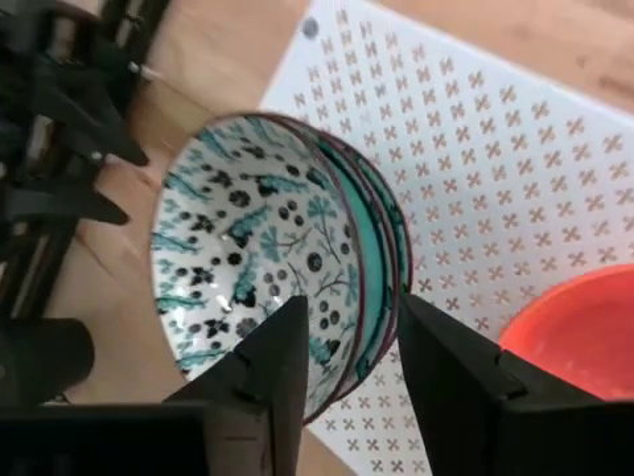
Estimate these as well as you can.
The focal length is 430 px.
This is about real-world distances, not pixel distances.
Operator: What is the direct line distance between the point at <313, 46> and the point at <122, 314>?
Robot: 0.409 m
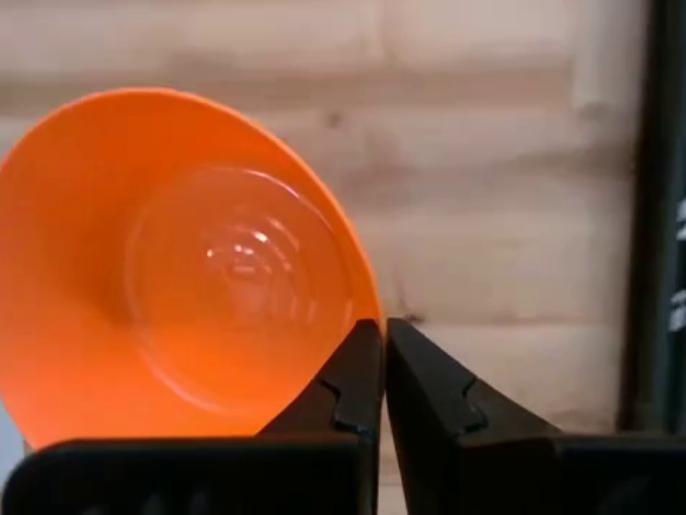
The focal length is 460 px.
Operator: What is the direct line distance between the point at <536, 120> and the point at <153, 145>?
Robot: 0.140 m
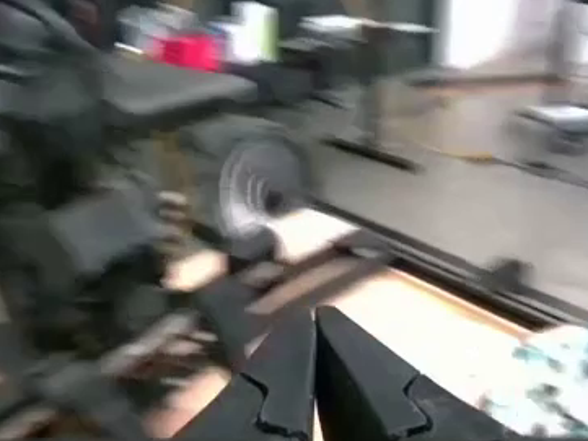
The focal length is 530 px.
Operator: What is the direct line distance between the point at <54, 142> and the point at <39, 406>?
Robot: 0.128 m
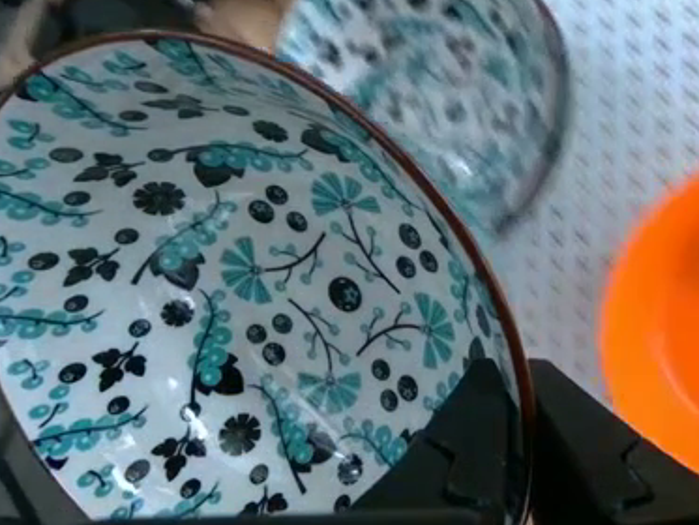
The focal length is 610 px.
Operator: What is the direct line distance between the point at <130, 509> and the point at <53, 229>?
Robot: 0.066 m
